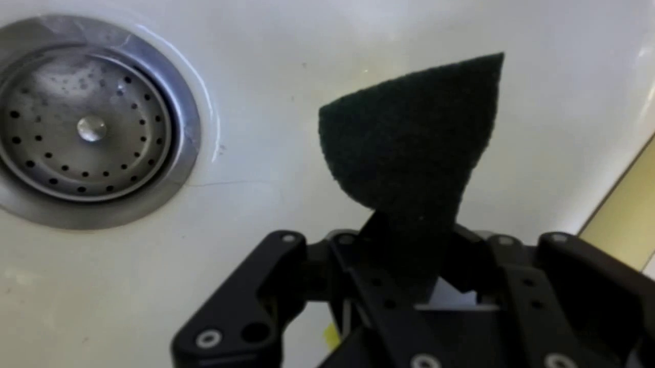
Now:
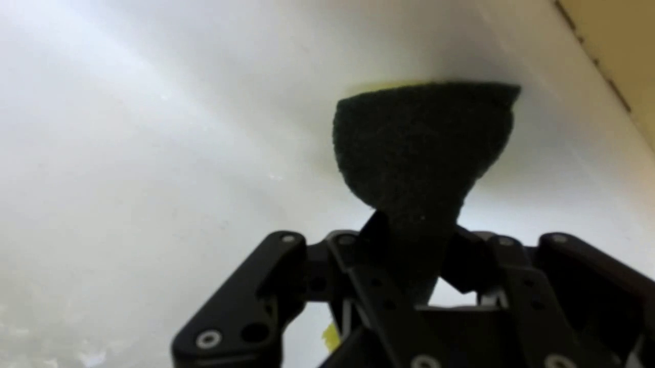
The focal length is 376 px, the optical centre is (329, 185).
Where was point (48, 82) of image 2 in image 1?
out of view
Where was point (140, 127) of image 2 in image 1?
out of view
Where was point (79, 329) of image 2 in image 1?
out of view
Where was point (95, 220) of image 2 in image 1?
out of view
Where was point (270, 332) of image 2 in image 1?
on the gripper
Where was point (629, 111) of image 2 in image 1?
out of view
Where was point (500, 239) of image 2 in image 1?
on the gripper
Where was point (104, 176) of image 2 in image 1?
out of view
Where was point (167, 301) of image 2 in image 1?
out of view
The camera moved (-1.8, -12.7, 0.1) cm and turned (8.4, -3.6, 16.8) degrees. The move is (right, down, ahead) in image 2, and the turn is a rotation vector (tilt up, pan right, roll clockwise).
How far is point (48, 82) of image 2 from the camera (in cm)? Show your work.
Match in image 1: out of view, so can't triangulate
Depth by eye ≈ 18.6 cm
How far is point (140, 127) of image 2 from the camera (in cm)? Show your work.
Match in image 1: out of view, so can't triangulate
Depth by eye ≈ 20.5 cm
